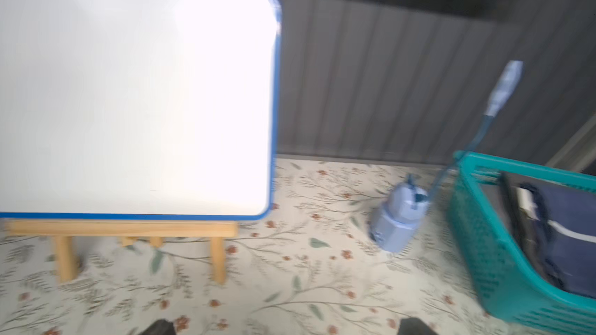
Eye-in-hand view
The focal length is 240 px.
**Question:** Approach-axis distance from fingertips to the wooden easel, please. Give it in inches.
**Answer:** 5.5

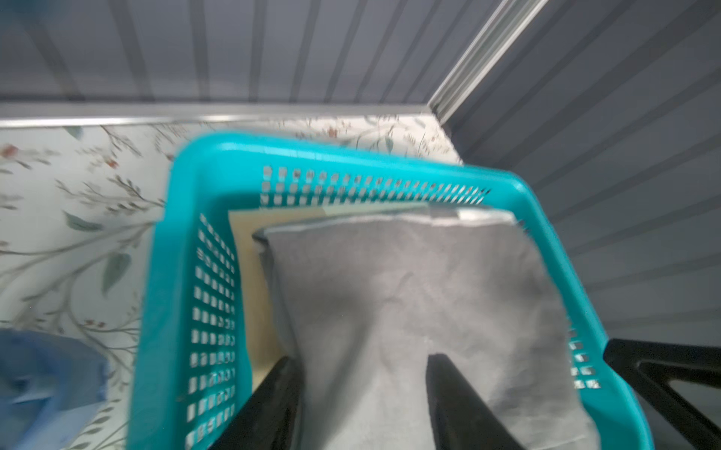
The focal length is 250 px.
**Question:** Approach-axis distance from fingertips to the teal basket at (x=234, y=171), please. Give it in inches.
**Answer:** 4.3

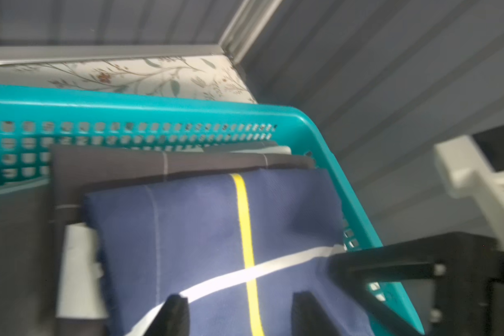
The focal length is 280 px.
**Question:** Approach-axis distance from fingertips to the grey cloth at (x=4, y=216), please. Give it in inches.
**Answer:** 2.1

